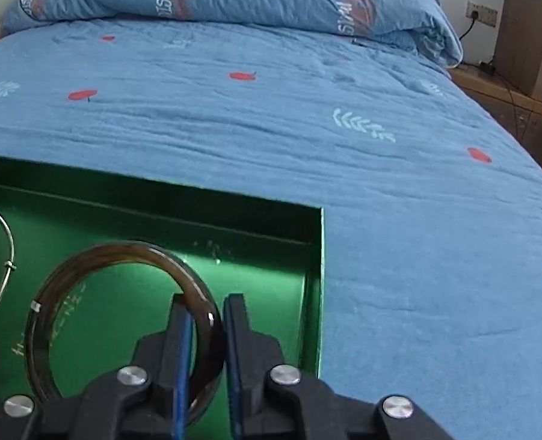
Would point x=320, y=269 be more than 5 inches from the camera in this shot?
yes
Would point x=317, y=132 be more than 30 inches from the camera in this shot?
no
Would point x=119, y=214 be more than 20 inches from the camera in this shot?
no
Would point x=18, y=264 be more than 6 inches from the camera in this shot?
yes
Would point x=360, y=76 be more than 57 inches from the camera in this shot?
no
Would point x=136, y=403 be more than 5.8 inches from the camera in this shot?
no
